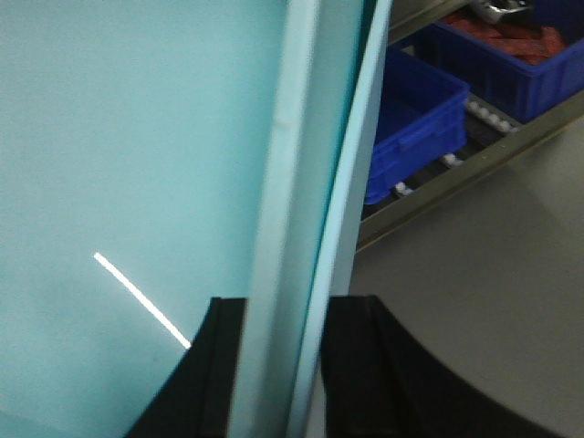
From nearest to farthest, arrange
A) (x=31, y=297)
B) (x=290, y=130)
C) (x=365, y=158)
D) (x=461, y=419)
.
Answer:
(x=461, y=419), (x=290, y=130), (x=365, y=158), (x=31, y=297)

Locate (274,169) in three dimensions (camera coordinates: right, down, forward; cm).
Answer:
(-0.4, -0.7, 8.9)

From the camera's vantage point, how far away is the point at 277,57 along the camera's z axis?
0.598ft

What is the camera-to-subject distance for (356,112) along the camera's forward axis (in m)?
0.115

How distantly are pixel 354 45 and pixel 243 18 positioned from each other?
75mm

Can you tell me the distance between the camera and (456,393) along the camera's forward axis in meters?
0.072

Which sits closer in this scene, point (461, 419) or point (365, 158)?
point (461, 419)

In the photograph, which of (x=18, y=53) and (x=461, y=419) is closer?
(x=461, y=419)

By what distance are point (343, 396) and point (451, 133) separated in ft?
3.530

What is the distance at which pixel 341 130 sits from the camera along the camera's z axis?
120 mm

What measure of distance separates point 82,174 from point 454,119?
979 millimetres

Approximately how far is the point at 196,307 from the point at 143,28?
122 mm

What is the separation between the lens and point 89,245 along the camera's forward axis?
20.8 centimetres

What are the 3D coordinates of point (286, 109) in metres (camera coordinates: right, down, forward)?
(-0.001, -0.019, 0.088)

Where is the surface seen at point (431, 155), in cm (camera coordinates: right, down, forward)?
(33.2, -11.6, 107.6)

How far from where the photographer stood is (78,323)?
0.210 meters

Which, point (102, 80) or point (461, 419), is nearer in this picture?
point (461, 419)

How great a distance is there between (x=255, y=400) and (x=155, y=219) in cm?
12.9

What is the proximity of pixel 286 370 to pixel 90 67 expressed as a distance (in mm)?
165

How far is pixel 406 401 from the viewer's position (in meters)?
0.071

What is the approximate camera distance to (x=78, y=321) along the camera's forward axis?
0.209 meters

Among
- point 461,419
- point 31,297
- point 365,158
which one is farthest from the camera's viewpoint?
point 31,297

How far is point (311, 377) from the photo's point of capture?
95 mm
